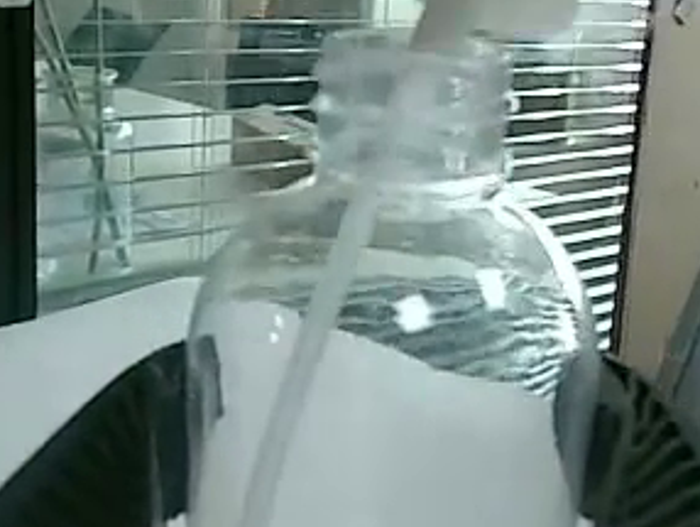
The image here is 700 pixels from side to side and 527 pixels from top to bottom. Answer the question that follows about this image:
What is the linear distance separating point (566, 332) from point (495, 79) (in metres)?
0.03

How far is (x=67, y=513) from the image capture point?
100 mm

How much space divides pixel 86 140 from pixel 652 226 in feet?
1.64

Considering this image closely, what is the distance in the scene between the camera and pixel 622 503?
0.339 feet

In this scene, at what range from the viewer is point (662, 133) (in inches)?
36.45

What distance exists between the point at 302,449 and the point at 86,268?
60.3 centimetres

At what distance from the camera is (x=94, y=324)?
0.67 metres

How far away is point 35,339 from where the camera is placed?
0.65 m

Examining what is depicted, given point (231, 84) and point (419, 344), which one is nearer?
point (419, 344)

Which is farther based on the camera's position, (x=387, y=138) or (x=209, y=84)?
(x=209, y=84)

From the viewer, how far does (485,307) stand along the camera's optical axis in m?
0.12

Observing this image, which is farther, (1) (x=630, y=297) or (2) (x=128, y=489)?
(1) (x=630, y=297)

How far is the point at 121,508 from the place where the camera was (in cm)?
10.3

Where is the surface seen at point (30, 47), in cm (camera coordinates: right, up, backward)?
(-17.8, 12.1, -62.1)

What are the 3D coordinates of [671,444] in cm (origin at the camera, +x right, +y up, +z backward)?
(3.2, -1.8, -10.9)

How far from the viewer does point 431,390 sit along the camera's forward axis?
116 millimetres

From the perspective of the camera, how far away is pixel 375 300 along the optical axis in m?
0.12

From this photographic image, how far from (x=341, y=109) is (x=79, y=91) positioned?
0.58 metres

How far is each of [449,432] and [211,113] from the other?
634mm

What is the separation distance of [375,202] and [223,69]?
63.7 centimetres

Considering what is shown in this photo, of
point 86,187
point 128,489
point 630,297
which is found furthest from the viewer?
point 630,297

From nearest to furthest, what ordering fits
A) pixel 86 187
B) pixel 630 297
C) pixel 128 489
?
1. pixel 128 489
2. pixel 86 187
3. pixel 630 297

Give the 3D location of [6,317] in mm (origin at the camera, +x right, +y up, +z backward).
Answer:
(-202, -31, -664)
